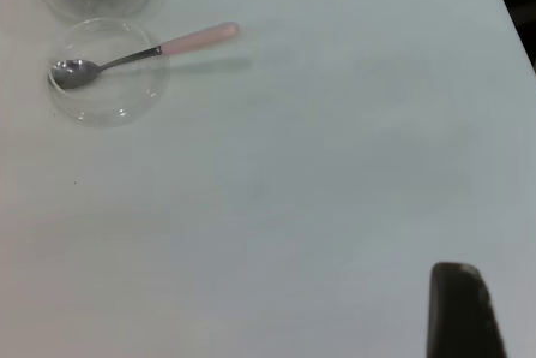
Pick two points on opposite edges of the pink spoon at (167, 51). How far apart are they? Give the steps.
Physical span ≈ 14.1 cm
Opposite edges: (53, 78), (235, 35)
Span in the image = √((235 − 53)² + (78 − 35)²) = 187 px
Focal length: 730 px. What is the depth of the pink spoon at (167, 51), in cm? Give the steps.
Distance = focal length × physical span / span in the image = 730 × 14.1 / 187 = 55.0 cm
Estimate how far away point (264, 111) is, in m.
0.54
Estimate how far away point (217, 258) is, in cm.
48.1
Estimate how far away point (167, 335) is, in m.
0.46
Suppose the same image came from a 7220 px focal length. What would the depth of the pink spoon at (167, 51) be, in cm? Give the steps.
Distance = focal length × physical span / span in the image = 7220 × 14.1 / 187 = 544.4 cm
